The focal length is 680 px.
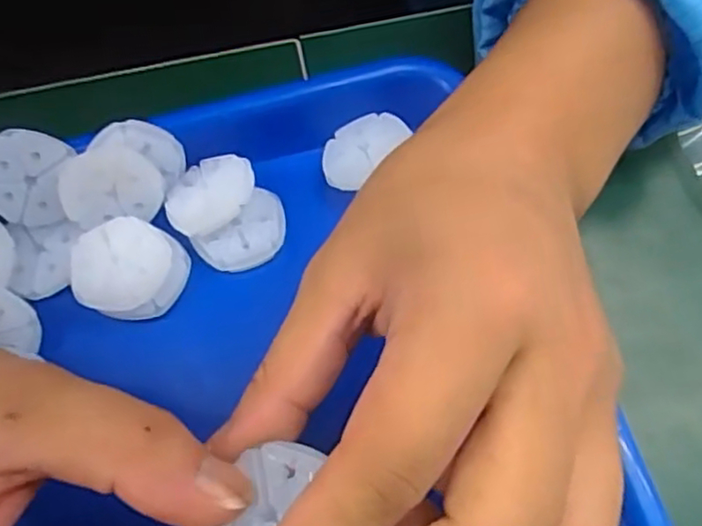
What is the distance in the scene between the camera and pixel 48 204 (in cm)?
27.2

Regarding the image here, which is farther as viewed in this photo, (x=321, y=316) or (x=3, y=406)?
(x=321, y=316)

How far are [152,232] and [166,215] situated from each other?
0.013 m

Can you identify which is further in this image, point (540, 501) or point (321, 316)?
point (321, 316)

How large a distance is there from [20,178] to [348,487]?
19.8 centimetres

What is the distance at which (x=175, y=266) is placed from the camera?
0.871ft

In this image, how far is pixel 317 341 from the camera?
0.182 meters

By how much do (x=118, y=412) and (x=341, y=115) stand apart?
17.2 cm

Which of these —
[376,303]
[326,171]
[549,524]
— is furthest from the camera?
[326,171]

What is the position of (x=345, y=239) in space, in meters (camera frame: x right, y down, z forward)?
(-0.002, -0.006, 0.188)

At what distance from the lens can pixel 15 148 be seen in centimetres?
26.1

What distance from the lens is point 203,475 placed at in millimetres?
158

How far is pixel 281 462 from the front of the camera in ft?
0.571

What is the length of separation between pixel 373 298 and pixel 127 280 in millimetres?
122

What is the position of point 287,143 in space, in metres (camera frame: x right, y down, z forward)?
(-0.028, -0.051, 0.293)

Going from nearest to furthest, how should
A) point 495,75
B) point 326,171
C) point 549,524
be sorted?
point 549,524 → point 495,75 → point 326,171

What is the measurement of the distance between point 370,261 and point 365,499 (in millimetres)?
64

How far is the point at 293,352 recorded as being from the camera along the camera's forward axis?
7.18 inches

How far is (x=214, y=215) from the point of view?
26.7 cm

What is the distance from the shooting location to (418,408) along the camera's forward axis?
138 mm

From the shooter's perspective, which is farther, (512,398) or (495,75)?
(495,75)

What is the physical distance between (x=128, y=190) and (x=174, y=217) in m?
0.021

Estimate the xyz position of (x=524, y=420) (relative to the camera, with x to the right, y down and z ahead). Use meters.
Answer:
(0.038, 0.034, 0.148)
